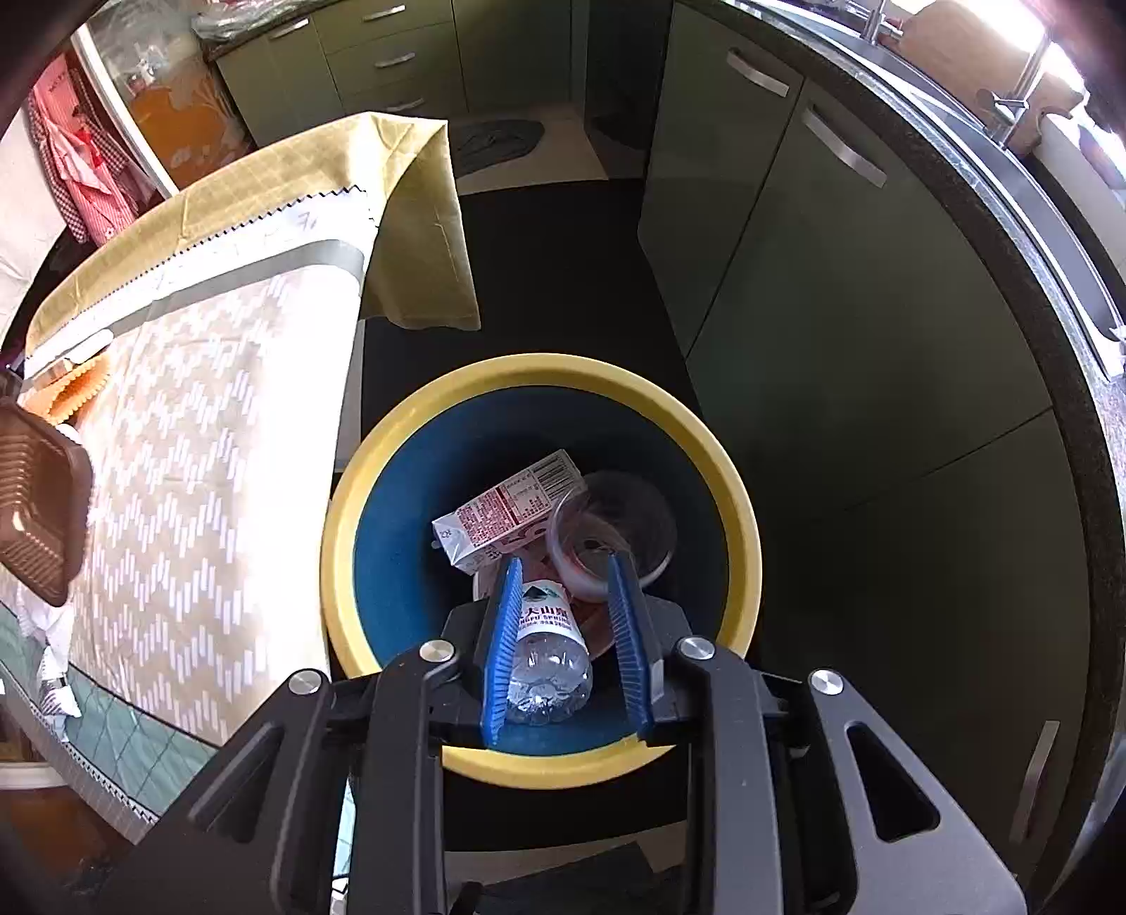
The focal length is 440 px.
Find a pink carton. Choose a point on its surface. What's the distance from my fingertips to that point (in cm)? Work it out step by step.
Where the fingertips would meet: at (562, 584), depth ≈ 12.9 cm
Pink carton: at (511, 511), depth ≈ 30.2 cm
Ahead = object depth - fingertip depth = 30.2 - 12.9 = 17.3 cm
Right of the fingertips ≈ -3.4 cm
Down from the fingertips ≈ -0.4 cm
Total distance = √(ahead² + right² + down²) = √(17.3² + (-3.4)² + (-0.4)²) = 17.6 cm
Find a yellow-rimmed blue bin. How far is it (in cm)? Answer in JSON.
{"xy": [352, 535], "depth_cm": 21.5}
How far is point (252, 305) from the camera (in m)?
0.204
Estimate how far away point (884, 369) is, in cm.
32.5
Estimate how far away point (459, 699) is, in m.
0.070
